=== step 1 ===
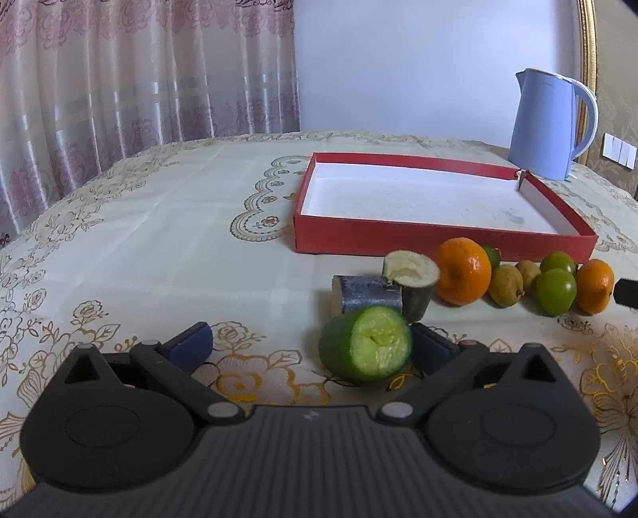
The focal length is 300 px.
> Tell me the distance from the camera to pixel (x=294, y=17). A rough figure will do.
About 1043 mm.
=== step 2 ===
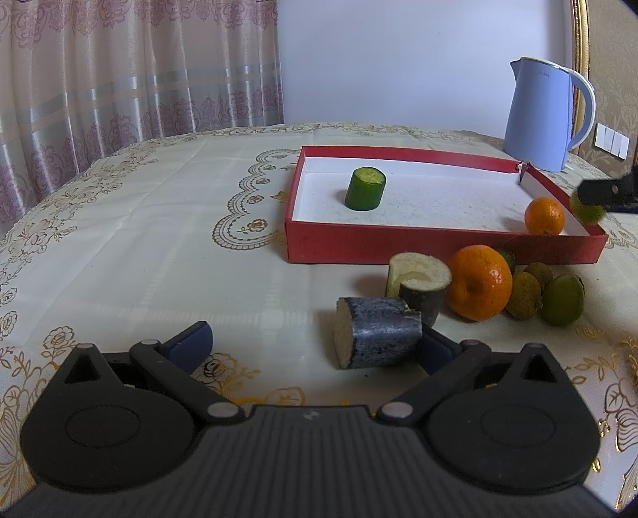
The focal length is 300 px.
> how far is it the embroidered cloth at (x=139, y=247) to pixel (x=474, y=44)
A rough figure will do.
About 1221 mm.
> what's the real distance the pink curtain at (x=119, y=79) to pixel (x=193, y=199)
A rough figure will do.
About 667 mm.
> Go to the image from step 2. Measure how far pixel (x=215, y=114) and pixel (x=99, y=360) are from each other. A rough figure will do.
About 1061 mm.
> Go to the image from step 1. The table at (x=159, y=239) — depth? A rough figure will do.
About 267 mm.
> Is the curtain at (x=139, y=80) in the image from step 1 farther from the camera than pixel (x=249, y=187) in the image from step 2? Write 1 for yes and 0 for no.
1
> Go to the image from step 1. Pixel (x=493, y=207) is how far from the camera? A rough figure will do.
About 315 mm.
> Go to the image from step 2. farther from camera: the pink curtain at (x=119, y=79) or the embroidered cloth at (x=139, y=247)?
The pink curtain.
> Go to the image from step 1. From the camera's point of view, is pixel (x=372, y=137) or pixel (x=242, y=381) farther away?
Pixel (x=372, y=137).
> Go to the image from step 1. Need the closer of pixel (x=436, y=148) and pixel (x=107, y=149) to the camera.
Pixel (x=436, y=148).
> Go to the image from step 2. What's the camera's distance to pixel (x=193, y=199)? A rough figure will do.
About 308 mm.
